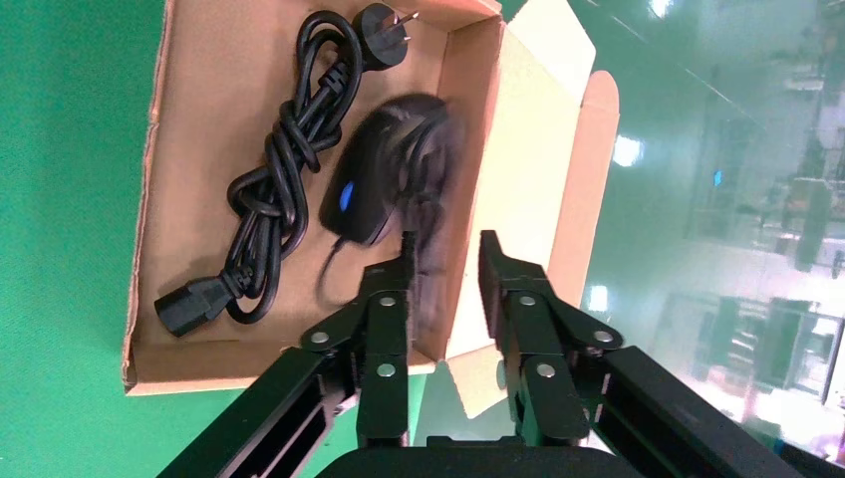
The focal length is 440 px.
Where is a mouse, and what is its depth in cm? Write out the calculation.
Position in the image: (395, 166)
Opposite edges: (372, 245), (411, 94)
Span in pixels = sqrt((411 - 372)^2 + (245 - 94)^2) = 156 px
Real span: about 9.8 cm
Depth = focal length * real span / span in pixels = 440 * 9.8 / 156 = 27.6 cm
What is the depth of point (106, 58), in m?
0.196
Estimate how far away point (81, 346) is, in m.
0.206
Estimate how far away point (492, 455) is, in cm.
6.3
